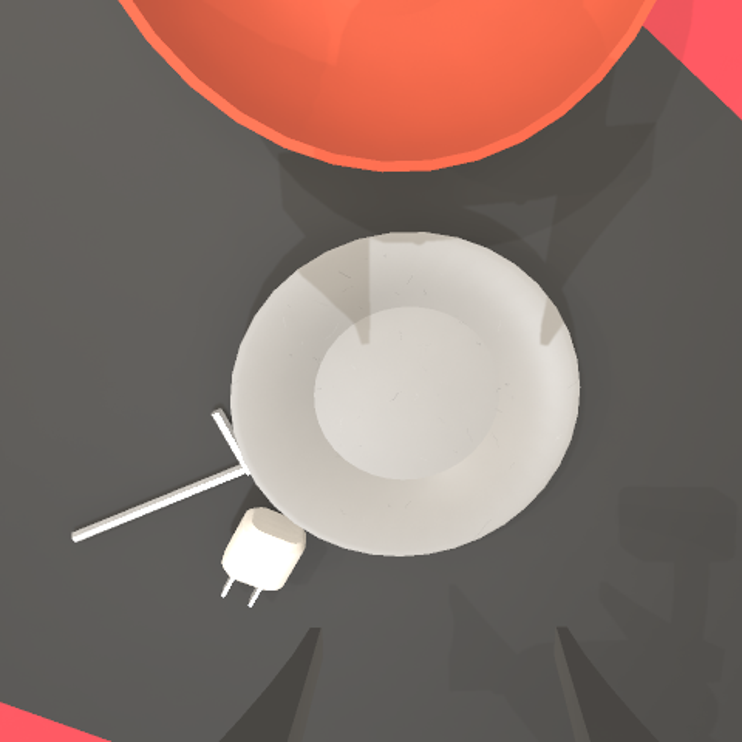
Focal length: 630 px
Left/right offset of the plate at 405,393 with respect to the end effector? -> Left: 1.4 cm.
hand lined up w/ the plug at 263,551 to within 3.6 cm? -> No.
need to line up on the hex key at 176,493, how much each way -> Left: 11.2 cm, up: 0.0 cm.
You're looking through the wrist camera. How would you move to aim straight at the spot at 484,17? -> Right: 1.6 cm, up: 18.2 cm.
